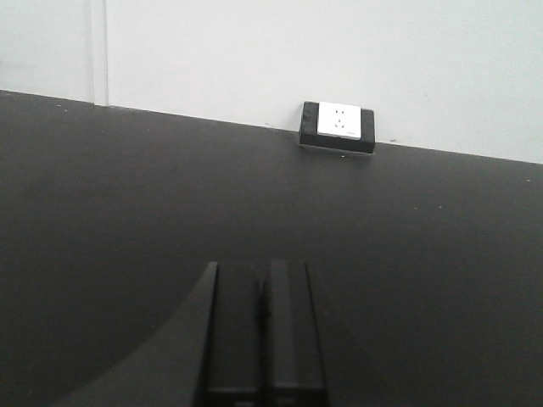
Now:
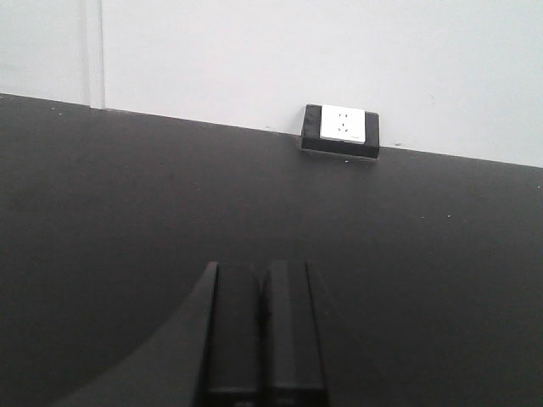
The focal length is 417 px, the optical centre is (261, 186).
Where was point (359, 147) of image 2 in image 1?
[355, 142]
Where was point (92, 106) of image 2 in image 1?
[96, 103]
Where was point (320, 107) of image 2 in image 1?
[317, 104]
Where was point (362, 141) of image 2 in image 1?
[358, 136]
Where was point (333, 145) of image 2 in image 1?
[330, 141]
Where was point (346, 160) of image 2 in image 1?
[343, 155]
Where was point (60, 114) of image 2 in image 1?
[66, 110]
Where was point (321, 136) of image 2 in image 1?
[319, 132]
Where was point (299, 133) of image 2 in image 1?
[297, 129]
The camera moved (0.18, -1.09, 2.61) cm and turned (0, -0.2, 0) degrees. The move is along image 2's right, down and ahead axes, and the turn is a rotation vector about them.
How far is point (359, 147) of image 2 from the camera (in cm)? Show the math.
Match in image 1: (355, 142)
Lens distortion: small
With the camera's turn undone = (355, 142) rotated by (0, 0.2, 0) degrees = (357, 142)
Shift in y = 142 − 147 = -5 px, too small to triangulate
Depth by eye ≈ 79.2 cm
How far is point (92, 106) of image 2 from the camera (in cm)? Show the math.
Match in image 1: (96, 103)
Lens distortion: small
With the camera's turn undone = (96, 103) rotated by (0, 0.2, 0) degrees = (98, 103)
Shift in x = 98 − 92 = 6 px, too small to triangulate
Depth by eye ≈ 88.1 cm
